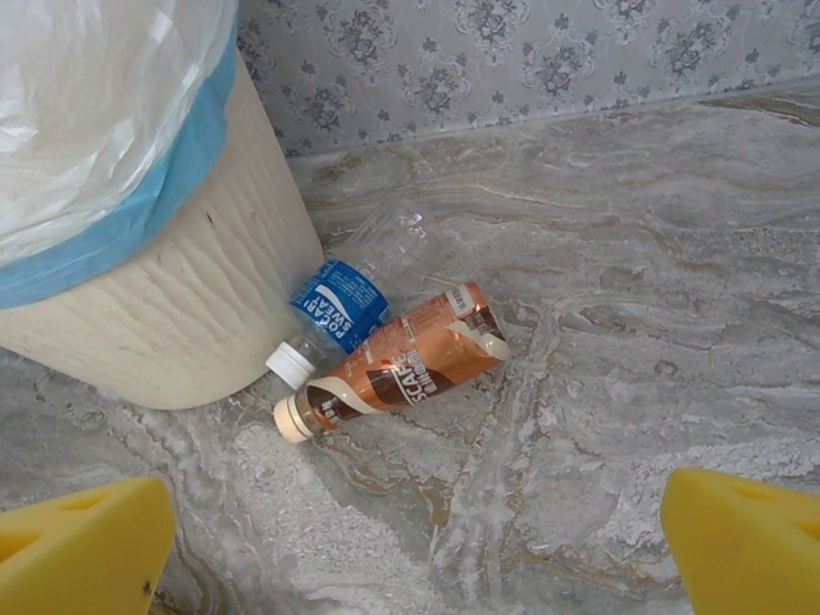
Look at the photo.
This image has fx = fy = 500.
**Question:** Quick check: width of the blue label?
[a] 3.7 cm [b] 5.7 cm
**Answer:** b

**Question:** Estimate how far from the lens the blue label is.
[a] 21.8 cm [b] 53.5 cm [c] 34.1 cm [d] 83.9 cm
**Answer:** c

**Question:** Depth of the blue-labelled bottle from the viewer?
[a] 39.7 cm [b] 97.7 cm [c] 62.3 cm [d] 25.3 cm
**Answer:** a

